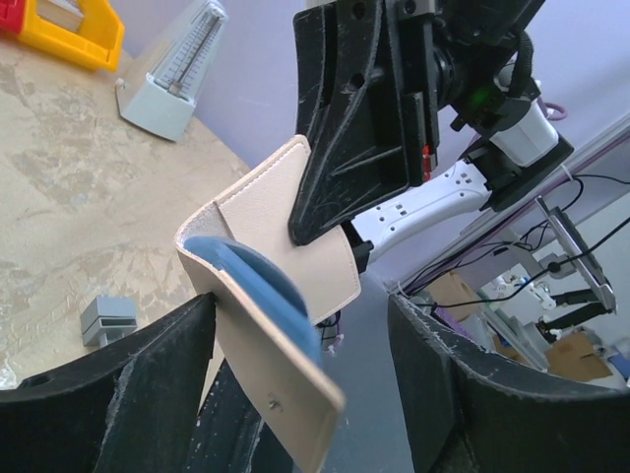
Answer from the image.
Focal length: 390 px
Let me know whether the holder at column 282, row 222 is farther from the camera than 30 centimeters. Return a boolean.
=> false
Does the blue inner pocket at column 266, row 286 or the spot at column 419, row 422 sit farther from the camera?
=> the blue inner pocket at column 266, row 286
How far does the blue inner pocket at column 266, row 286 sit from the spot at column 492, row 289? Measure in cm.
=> 134.0 centimeters
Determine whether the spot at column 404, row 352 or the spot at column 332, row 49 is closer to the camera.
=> the spot at column 404, row 352
